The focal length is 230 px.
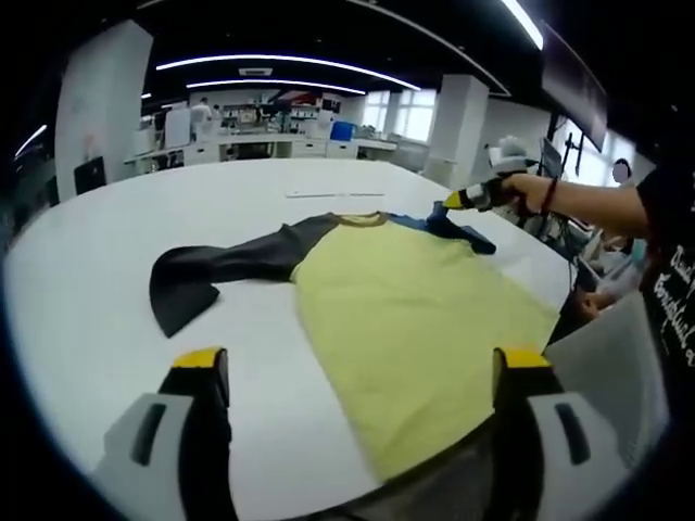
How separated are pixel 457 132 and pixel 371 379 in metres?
4.661

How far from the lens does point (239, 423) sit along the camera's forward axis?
0.128 metres

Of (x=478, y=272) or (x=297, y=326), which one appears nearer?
(x=297, y=326)

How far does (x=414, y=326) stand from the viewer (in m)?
0.253

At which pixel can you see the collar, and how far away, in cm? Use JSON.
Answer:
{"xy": [367, 218], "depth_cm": 49.5}

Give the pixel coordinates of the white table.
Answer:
[98,282]

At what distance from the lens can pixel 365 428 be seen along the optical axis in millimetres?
147

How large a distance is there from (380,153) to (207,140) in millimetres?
2491

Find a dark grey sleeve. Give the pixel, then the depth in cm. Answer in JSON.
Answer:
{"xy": [217, 266], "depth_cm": 26.3}

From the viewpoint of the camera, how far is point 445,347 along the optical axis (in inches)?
9.01

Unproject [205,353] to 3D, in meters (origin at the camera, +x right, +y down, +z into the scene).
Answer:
(-0.069, 0.044, 0.080)

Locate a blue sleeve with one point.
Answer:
(456, 226)

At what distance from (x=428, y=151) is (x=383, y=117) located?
442.7 cm

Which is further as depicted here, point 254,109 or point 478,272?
point 254,109

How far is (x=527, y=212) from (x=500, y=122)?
5.429m

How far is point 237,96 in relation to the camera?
468.0 cm

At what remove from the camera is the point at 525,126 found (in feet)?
10.839

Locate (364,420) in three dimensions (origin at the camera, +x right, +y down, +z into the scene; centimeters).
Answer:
(0.6, 13.4, 15.3)

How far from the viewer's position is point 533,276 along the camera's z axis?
404mm

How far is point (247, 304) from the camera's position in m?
0.242

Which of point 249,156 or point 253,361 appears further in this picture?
point 249,156
